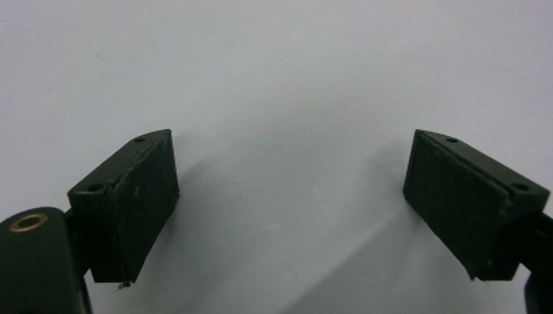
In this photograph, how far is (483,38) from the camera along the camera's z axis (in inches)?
6.52

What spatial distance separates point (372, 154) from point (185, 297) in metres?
0.10

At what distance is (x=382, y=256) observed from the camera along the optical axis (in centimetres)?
12.7

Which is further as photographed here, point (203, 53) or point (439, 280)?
point (203, 53)

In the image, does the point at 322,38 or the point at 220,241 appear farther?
the point at 322,38

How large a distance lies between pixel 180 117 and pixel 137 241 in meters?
0.08

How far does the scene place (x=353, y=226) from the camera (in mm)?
131

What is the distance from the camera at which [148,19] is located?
0.545ft

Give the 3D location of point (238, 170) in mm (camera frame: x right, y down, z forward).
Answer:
(-18, 6, 139)

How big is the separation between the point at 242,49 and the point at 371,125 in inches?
3.14

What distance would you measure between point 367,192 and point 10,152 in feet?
0.56

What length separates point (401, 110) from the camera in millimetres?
150

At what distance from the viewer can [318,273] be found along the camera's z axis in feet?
0.41

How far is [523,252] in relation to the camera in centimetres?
7.5

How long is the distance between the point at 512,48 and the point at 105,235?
0.21 metres

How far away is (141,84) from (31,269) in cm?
11.7

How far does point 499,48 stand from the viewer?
0.536 ft

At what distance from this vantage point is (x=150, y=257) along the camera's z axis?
0.412ft

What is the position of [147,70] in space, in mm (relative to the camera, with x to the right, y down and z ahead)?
(-69, -46, 155)

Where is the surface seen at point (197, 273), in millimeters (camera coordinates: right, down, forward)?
(-33, 49, 124)
